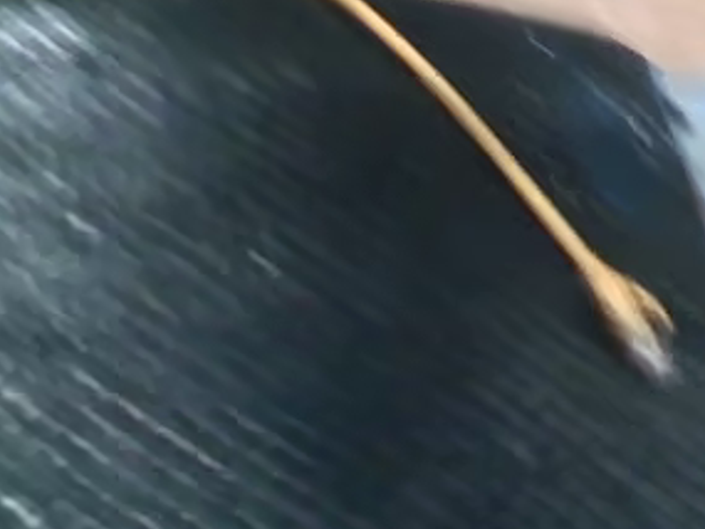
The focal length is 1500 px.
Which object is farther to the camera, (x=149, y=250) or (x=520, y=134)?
(x=520, y=134)

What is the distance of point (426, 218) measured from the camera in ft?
1.655

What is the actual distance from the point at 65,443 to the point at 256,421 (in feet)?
0.171

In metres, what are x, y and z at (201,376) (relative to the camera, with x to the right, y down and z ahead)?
(-0.043, 0.032, 0.441)

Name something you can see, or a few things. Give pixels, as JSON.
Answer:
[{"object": "cable", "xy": [436, 85]}]

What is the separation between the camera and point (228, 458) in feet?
1.378

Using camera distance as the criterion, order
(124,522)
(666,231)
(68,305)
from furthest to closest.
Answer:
(666,231)
(68,305)
(124,522)

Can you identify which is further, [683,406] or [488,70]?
[488,70]

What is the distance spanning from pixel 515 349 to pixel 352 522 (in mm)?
87

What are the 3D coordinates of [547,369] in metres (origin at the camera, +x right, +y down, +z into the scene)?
(0.060, 0.032, 0.461)

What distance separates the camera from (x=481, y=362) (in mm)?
459

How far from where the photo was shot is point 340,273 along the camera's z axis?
0.480 metres

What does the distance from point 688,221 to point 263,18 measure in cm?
18.0

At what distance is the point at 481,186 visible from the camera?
1.711 ft

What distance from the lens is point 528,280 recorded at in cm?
48.9

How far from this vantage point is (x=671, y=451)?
1.458 ft

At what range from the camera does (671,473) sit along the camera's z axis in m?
0.438
